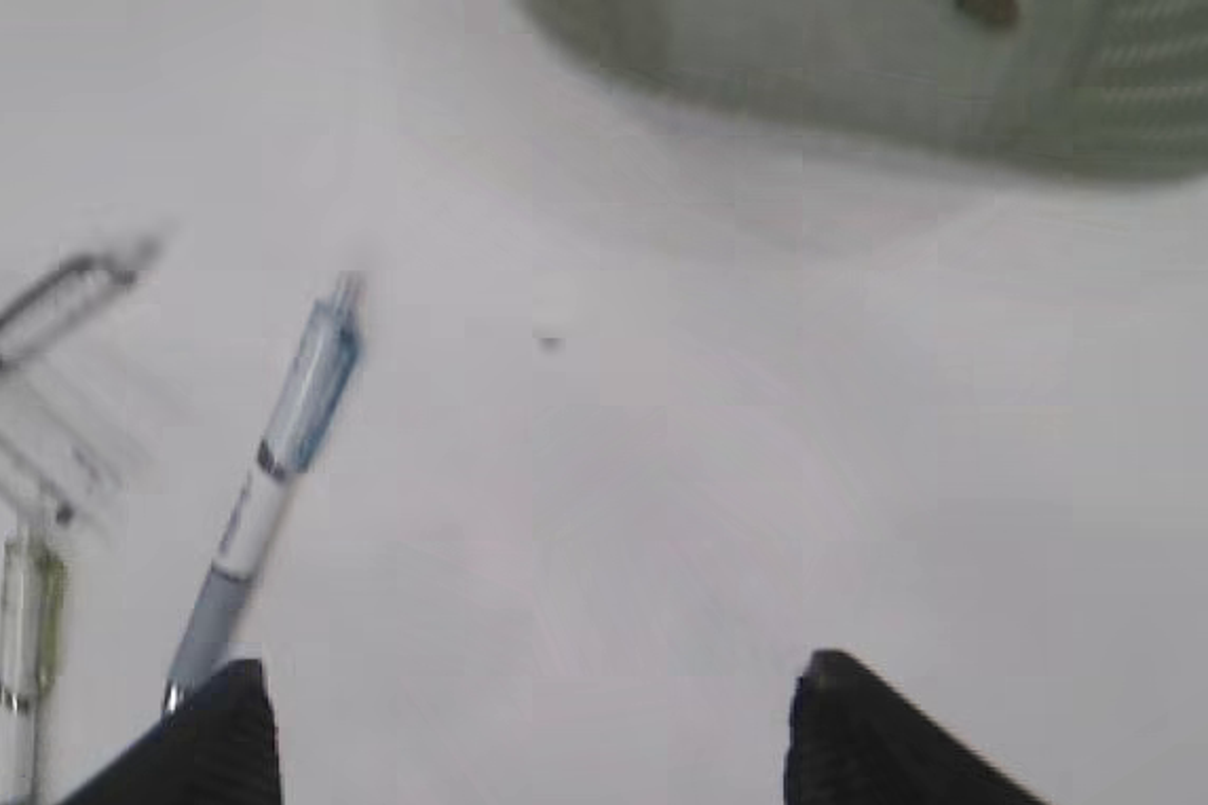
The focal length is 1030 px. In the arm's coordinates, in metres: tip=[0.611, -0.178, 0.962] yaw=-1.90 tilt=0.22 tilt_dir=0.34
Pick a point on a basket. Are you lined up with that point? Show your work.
Basket: at (869, 85)
Where the gripper would land: (601, 409)
Error right in the image ≈ 0.065 m
Error up in the image ≈ 0.084 m
Image right, in the arm's axes = (cos(yaw), sin(yaw)) = (cos(-1.90), sin(-1.90)) = (-0.323, -0.946)
Image up, in the arm's axes = (-sin(yaw), cos(yaw)) = (0.946, -0.323)
Move = error right × image right + error up × image up = 0.065 × (-0.323, -0.946) + 0.084 × (0.946, -0.323) = (0.058, -0.089) m
Target = tip + move = (0.611, -0.178) + (0.058, -0.089) = (0.669, -0.267) m
Distance to move = √(0.058² + (-0.089)²) = 0.106 m
Lined up (within 0.02 m)? 0.106 ≥ 0.02, so no
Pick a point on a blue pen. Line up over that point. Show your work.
Blue pen: at (277, 457)
Where the gripper would land: (601, 409)
Error right in the image ≈ -0.088 m
Error up in the image ≈ -0.013 m
Image right, in the arm's axes = (cos(yaw), sin(yaw)) = (cos(-1.90), sin(-1.90)) = (-0.323, -0.946)
Image up, in the arm's axes = (-sin(yaw), cos(yaw)) = (0.946, -0.323)
Move = error right × image right + error up × image up = -0.088 × (-0.323, -0.946) + (-0.013) × (0.946, -0.323) = (0.016, 0.087) m
Target = tip + move = (0.611, -0.178) + (0.016, 0.087) = (0.627, -0.091) m
Distance to move = √(0.016² + 0.087²) = 0.088 m
Lined up before moving (within 0.02 m)? 0.088 ≥ 0.02, so no
